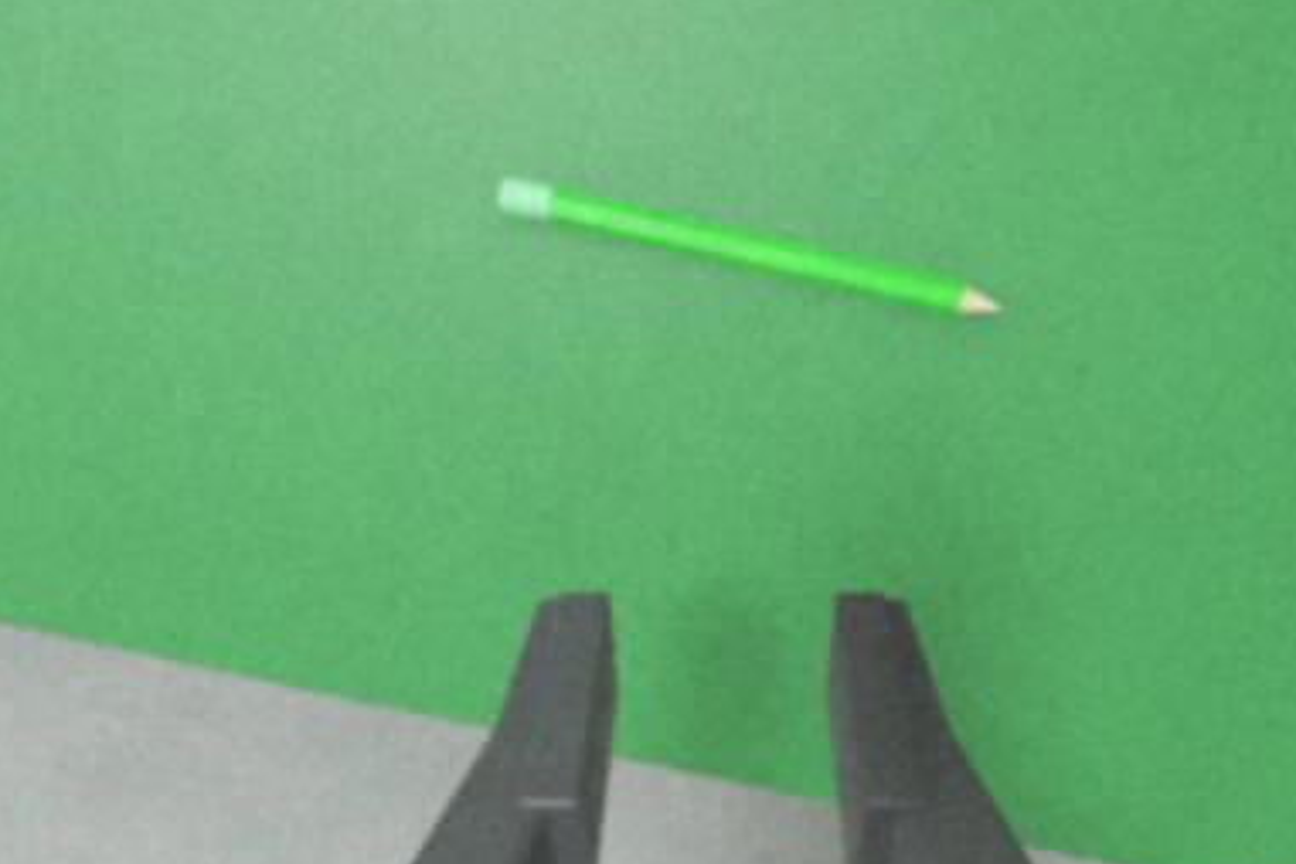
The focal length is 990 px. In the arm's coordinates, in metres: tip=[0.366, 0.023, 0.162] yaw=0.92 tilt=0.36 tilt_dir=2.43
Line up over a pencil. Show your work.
Pencil: pixel (739, 246)
Going straight down, the gripper lands at: (711, 460)
Gap right in the image ≈ 0.007 m
Gap up in the image ≈ 0.055 m
Image right, in the arm's axes = (cos(yaw), sin(yaw)) = (cos(0.92), sin(0.92)) = (0.606, 0.796)
Image up, in the arm's axes = (-sin(yaw), cos(yaw)) = (-0.796, 0.606)
Move = gap right × image right + gap up × image up = 0.007 × (0.606, 0.796) + 0.055 × (-0.796, 0.606) = (-0.040, 0.039) m
Goal = tip + move = (0.366, 0.023) + (-0.040, 0.039) = (0.326, 0.062) m
Length of the move = √((-0.040)² + 0.039²) = 0.056 m
Already lined up (within 0.02 m)? 0.056 ≥ 0.02, so no
